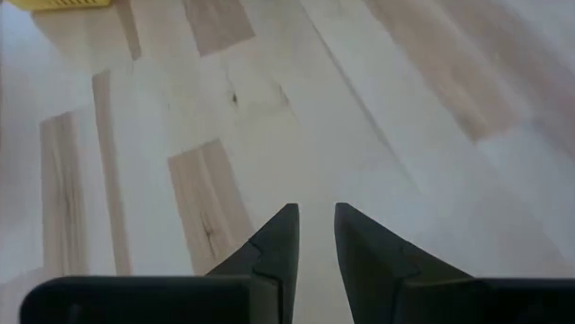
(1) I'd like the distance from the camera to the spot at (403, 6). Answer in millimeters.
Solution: That's 230mm.
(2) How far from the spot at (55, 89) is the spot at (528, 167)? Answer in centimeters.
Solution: Straight line: 33.2cm.
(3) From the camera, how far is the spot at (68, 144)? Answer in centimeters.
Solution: 21.8cm or so.
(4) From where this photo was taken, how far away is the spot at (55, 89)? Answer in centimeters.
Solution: 24.1cm from the camera.
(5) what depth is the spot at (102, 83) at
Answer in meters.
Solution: Roughly 0.237m.
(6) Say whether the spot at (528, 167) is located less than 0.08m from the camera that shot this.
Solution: No.
